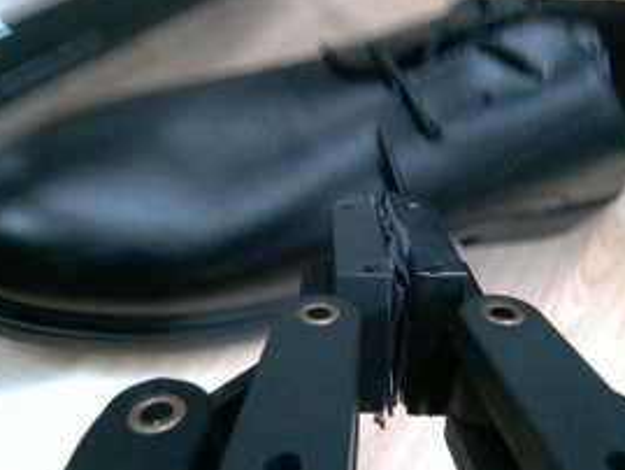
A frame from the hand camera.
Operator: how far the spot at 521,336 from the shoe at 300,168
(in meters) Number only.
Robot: 0.10
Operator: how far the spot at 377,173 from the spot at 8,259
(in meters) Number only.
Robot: 0.11
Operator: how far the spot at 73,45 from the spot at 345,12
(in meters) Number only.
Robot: 0.14
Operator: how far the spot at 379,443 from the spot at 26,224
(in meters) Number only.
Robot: 0.13
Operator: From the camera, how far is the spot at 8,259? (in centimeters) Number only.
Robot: 14
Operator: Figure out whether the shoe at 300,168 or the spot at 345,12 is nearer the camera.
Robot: shoe at 300,168
